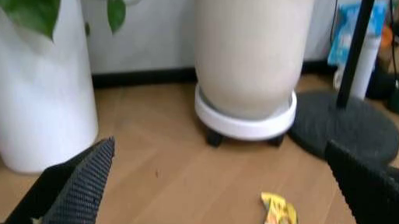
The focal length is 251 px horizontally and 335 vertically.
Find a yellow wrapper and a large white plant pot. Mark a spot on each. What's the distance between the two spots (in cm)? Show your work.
Yellow wrapper: at (281, 215), depth ≈ 69.0 cm
Large white plant pot: at (246, 31), depth ≈ 71.2 cm
Offset across the image ≈ 40.0 cm
Depth offset = 71.2 - 69.0 = 2.2 cm
Distance = √(offset across the image² + depth offset²) = √(40.0² + 2.2²) = 40.1 cm
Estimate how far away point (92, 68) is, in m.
1.242
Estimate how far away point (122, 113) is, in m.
1.104
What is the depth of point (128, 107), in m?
1.138
